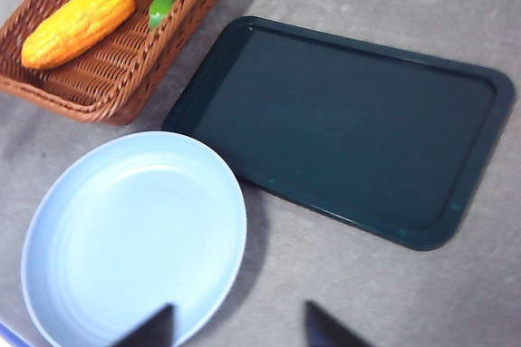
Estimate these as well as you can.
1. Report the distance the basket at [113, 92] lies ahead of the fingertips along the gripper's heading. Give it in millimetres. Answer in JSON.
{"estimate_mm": 264}
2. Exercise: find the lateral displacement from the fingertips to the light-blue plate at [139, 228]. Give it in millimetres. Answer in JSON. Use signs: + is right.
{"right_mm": -90}
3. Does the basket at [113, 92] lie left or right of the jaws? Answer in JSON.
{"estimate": "left"}
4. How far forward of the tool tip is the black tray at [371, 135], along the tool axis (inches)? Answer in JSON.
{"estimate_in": 9.0}
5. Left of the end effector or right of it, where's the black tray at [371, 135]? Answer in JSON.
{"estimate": "right"}
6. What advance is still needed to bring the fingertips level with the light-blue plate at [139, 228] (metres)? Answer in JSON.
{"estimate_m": 0.235}
